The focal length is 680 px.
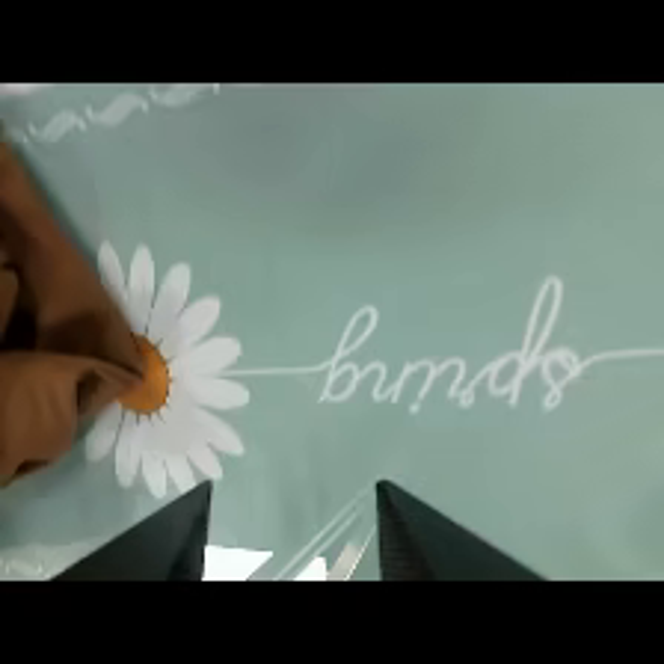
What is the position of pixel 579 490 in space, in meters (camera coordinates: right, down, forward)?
(0.103, 0.043, 0.241)

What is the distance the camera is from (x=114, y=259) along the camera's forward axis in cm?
31.2

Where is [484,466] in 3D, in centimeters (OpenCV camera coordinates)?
(7.4, 3.7, 25.5)

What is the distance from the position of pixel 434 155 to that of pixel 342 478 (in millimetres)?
134

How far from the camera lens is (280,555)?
0.309 m

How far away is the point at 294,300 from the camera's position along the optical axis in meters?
0.273

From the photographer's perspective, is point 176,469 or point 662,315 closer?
point 662,315

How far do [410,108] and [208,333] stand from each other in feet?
0.409

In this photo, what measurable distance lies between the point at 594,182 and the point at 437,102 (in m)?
0.057

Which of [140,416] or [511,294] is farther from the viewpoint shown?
[140,416]

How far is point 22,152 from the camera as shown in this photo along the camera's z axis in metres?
0.321

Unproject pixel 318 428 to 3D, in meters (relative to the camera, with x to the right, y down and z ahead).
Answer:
(0.013, 0.025, 0.285)

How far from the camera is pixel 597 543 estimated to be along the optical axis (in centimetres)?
24.4

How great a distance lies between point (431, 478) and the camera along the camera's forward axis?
26.7 cm

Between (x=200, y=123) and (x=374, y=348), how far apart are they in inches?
4.48

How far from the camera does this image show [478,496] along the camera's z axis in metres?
0.260

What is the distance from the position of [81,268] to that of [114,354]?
0.139ft

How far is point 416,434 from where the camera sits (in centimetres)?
26.4

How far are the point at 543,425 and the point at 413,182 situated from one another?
9.7 centimetres

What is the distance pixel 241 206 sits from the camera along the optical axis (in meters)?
0.272
